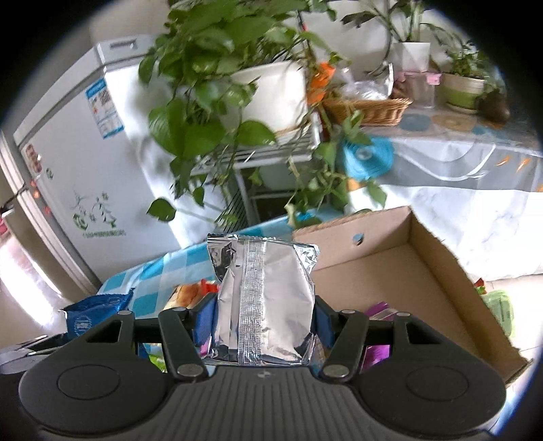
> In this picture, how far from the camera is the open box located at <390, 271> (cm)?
Around 33.2 centimetres.
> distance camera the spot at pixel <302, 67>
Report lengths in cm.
37.9 centimetres from the camera.
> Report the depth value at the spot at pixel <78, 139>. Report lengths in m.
About 0.399 metres from the camera.
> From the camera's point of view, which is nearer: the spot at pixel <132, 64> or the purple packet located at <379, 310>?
The purple packet located at <379, 310> is the nearer one.
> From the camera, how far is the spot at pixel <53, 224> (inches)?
Close to 25.7 inches.
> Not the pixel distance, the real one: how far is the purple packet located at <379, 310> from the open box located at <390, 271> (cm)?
They're about 8.3 centimetres apart.
